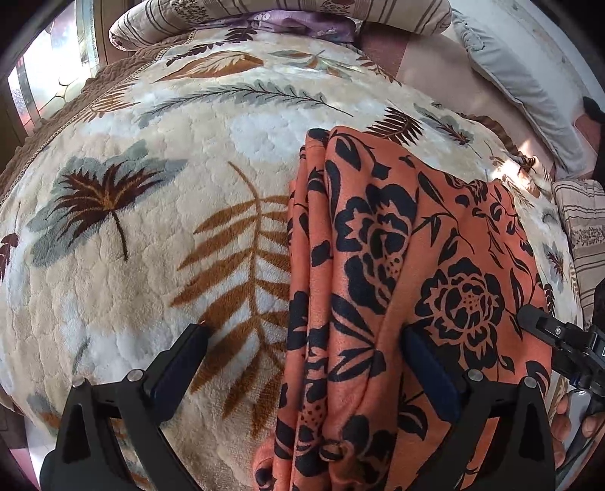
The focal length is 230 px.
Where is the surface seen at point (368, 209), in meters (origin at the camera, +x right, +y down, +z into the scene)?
(0.030, -0.022, 0.098)

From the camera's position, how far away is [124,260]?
111 millimetres

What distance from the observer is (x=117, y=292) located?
102 millimetres

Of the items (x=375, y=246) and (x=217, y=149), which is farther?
(x=217, y=149)

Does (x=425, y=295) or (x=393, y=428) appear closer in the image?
(x=393, y=428)

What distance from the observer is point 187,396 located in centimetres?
9.0

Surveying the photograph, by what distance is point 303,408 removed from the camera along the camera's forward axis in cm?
7.8

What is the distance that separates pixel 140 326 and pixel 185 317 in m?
0.03

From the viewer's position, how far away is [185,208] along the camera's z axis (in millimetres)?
137

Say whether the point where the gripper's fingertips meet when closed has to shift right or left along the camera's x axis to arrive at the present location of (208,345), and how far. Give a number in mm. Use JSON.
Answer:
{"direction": "left", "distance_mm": 46}

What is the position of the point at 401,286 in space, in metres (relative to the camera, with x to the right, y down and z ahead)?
(0.043, 0.012, 0.094)

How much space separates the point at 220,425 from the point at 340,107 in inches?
12.74

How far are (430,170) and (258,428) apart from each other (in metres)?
0.19

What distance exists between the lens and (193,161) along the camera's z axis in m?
0.16

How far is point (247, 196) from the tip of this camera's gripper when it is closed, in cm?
8.8

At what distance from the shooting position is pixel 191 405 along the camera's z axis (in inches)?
3.49

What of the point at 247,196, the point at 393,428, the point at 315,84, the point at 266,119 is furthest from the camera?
the point at 315,84

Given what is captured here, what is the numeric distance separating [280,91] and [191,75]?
0.14 meters

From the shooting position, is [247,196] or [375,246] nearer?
[375,246]

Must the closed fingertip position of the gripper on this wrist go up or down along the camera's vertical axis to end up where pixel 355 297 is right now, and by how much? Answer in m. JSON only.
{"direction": "up", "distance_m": 0.021}

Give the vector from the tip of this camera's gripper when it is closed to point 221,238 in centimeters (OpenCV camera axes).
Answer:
(-4.8, -4.7, 0.2)

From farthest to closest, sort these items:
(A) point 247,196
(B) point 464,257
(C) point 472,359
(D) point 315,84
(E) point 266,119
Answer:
(D) point 315,84 → (E) point 266,119 → (A) point 247,196 → (B) point 464,257 → (C) point 472,359

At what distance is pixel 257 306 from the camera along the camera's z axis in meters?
0.12

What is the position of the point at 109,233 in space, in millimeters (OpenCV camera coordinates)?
(-126, -17, 114)

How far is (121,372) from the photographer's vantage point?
0.278 ft

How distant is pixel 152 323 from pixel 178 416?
0.05 m

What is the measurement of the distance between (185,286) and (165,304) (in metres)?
0.01
